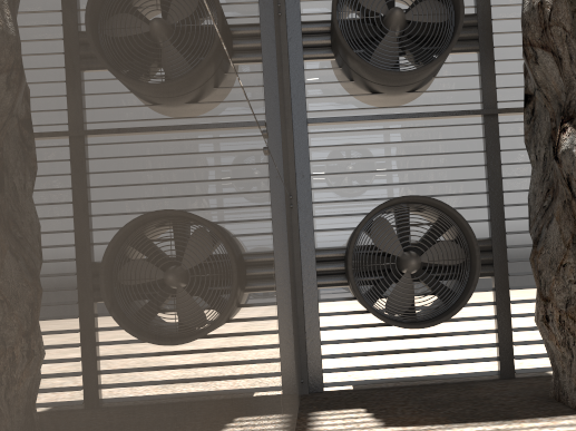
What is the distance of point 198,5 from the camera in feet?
10.3

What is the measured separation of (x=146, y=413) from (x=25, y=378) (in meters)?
0.72

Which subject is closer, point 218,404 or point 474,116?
point 218,404

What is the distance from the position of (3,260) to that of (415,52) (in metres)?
12.3

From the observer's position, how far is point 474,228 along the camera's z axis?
43.3 feet

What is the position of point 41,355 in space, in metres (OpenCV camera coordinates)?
(-0.28, 0.16, 1.17)

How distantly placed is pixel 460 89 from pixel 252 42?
7.49m

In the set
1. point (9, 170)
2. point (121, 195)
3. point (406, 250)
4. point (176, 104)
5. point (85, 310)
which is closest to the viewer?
point (9, 170)

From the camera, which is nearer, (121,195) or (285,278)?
(121,195)

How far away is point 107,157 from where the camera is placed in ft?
5.27

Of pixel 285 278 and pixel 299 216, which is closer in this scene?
pixel 285 278

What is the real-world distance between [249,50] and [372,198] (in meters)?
7.61

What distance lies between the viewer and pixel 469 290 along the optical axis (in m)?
11.7

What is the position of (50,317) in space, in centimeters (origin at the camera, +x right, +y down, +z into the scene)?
(-28, 12, 122)

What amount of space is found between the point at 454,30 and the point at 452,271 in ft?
10.4

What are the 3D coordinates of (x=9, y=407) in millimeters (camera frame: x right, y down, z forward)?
(-283, 196, 1039)

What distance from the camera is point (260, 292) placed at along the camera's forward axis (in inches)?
208

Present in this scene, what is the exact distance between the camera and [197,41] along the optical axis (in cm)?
303

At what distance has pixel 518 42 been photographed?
13.3m

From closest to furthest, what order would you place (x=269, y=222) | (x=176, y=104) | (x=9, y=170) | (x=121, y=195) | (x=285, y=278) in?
(x=9, y=170), (x=121, y=195), (x=176, y=104), (x=269, y=222), (x=285, y=278)

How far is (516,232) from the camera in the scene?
13011 mm

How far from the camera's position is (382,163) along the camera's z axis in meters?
13.3

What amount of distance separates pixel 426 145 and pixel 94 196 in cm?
1200
